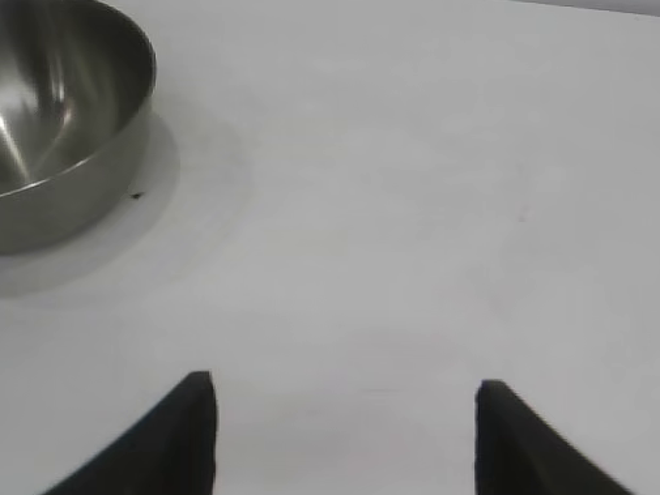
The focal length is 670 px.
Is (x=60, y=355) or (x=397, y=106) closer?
(x=60, y=355)

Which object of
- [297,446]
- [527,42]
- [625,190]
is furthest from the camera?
[527,42]

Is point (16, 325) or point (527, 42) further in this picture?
point (527, 42)

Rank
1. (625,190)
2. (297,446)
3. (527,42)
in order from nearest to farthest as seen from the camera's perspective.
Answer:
(297,446) → (625,190) → (527,42)

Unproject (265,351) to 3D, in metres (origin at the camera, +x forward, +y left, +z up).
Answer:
(0.360, 0.034, -0.056)

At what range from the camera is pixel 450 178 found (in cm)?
43.8

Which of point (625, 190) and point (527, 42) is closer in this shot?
point (625, 190)

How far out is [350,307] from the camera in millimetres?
375

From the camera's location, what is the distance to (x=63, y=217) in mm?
373

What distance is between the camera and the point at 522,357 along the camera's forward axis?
1.175 ft

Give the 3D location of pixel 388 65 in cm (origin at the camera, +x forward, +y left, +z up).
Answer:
(51.2, -4.5, 13.9)

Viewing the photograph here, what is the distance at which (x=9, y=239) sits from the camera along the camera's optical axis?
0.372 meters

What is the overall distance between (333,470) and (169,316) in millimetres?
125

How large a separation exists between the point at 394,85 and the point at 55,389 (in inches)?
12.12

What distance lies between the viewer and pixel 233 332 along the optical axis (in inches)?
14.44

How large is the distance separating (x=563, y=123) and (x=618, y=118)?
4.1 centimetres

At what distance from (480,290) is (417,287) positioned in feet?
0.119

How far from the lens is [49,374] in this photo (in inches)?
13.90

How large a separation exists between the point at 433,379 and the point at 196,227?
17.0 cm

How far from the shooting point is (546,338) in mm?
365

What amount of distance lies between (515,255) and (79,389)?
253 millimetres

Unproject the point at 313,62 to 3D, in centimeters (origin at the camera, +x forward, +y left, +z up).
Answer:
(51.6, 1.3, 14.2)

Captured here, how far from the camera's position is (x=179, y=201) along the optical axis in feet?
1.397
